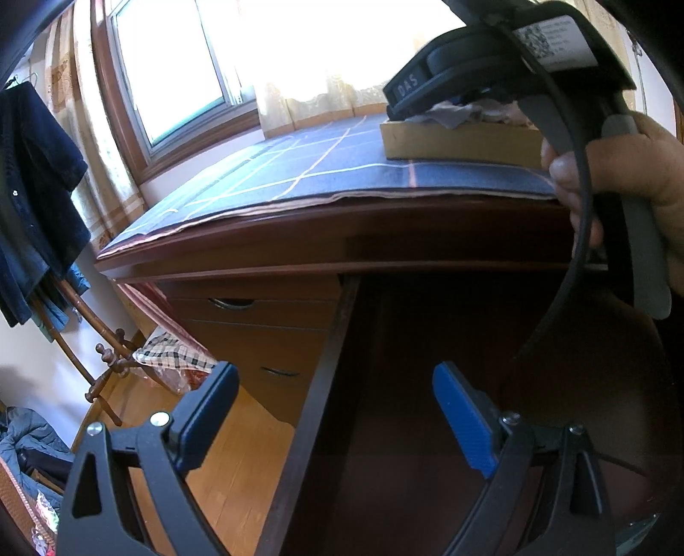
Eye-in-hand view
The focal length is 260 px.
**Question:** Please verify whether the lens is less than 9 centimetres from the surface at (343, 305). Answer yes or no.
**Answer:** No.

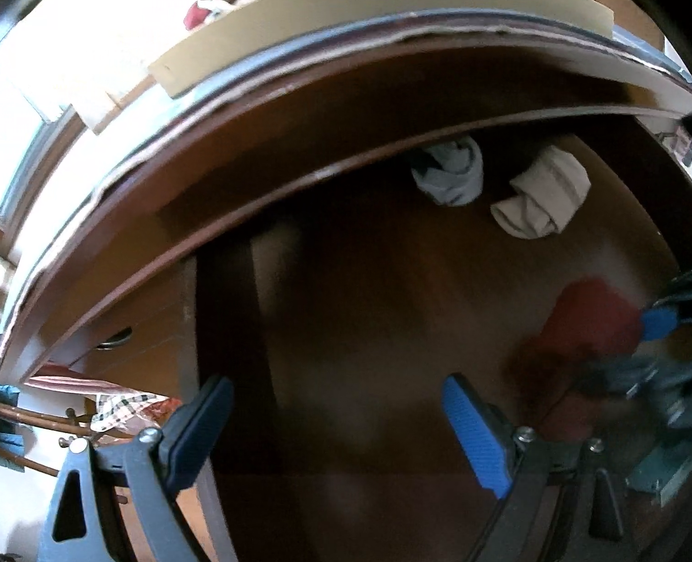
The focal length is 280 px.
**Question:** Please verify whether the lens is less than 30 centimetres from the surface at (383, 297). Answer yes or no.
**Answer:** Yes.

